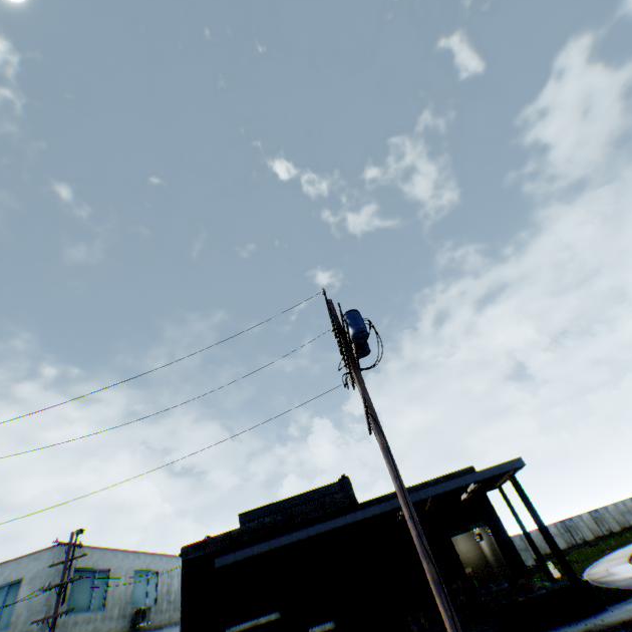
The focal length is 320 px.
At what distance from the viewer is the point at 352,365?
28.0 feet

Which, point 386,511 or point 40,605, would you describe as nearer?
point 386,511

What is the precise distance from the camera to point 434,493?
1586 cm

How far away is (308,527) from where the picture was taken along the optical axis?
629 inches

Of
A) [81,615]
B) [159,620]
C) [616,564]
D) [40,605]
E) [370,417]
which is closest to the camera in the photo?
[370,417]

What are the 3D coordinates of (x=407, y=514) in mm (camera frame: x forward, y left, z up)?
(6279, -1804, -3907)

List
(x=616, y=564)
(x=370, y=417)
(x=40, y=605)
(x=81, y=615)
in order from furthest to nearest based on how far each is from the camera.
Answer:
(x=616, y=564) > (x=81, y=615) > (x=40, y=605) > (x=370, y=417)

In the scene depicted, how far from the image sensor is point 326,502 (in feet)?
58.1

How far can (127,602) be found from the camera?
24714 millimetres

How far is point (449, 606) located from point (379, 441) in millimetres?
2853

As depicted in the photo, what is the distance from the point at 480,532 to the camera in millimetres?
22967

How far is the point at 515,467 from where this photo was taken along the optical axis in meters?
15.9

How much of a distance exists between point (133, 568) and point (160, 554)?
3839 mm

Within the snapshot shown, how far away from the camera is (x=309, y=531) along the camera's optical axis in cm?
1588

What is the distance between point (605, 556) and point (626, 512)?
73.3 feet

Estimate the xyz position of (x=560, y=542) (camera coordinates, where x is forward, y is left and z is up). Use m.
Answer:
(42.39, -32.33, -30.11)

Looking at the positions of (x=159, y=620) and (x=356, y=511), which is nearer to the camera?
(x=356, y=511)

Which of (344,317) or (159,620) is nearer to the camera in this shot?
(344,317)

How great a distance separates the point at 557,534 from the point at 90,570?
175 feet

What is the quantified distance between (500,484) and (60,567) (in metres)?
27.9

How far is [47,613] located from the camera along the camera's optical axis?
19.0 meters

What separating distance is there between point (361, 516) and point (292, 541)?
3.60 m

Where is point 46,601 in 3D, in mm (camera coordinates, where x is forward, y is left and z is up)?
(19243, 16085, -17174)
